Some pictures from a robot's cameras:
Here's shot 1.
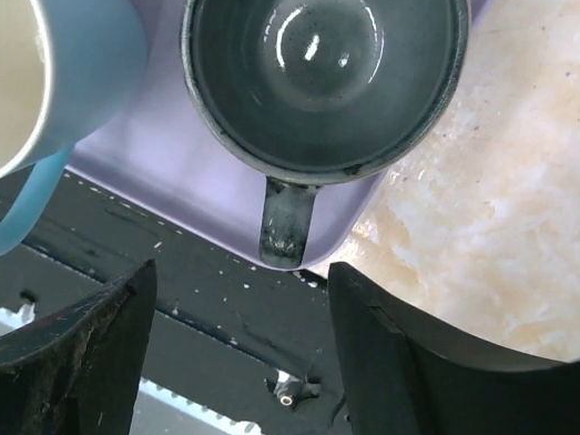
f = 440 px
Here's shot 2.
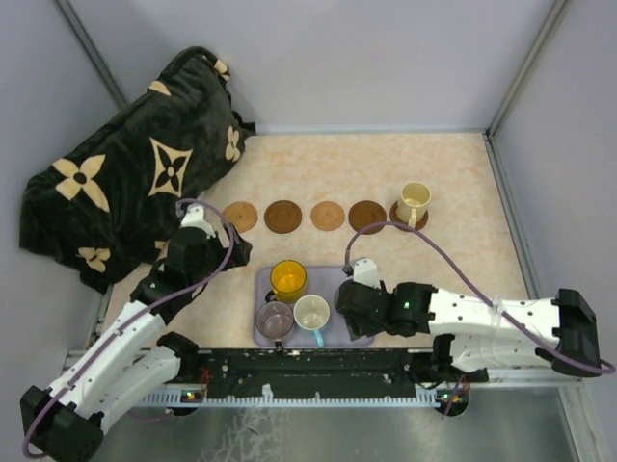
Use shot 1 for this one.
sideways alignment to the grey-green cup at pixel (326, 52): right by 36 mm
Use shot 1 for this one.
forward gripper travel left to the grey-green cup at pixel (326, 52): 97 mm
